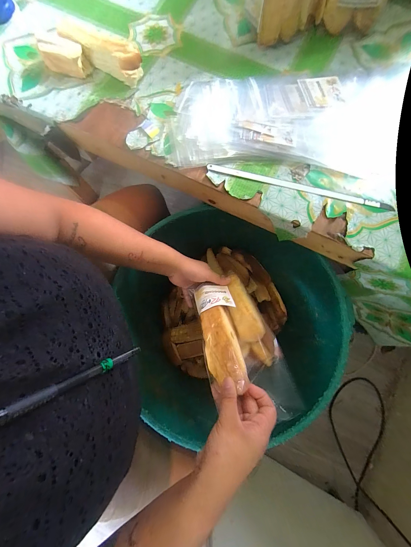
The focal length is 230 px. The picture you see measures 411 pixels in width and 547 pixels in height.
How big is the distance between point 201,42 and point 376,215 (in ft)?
1.474

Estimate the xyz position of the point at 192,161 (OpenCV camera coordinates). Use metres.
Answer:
(-0.021, -0.181, 0.363)

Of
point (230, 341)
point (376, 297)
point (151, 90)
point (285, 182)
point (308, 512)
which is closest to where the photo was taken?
point (230, 341)

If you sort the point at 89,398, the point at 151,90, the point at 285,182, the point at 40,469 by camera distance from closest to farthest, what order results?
1. the point at 40,469
2. the point at 89,398
3. the point at 285,182
4. the point at 151,90

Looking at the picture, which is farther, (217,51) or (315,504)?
(315,504)

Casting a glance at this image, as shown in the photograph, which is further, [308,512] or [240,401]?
[308,512]

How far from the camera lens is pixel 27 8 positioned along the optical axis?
42.1 centimetres

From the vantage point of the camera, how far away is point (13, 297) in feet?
0.539

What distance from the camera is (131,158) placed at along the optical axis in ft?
1.327

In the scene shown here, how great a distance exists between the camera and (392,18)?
42.7 cm

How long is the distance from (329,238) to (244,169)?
6.95 inches

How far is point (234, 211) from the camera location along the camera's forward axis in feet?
1.345

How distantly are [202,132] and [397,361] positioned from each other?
109.9cm

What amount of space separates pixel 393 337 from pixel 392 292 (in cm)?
23.9

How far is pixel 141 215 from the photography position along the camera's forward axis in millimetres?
480

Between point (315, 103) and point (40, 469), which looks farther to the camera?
point (315, 103)

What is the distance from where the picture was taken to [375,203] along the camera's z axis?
0.358 meters

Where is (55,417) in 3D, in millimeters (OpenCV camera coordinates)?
(-108, 103, 161)

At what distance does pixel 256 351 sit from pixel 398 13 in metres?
0.687

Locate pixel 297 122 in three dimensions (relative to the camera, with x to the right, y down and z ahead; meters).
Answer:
(0.152, -0.249, 0.370)

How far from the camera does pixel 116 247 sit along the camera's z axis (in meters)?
0.345

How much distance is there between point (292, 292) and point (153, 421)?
0.438m

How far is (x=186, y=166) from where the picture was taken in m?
0.367
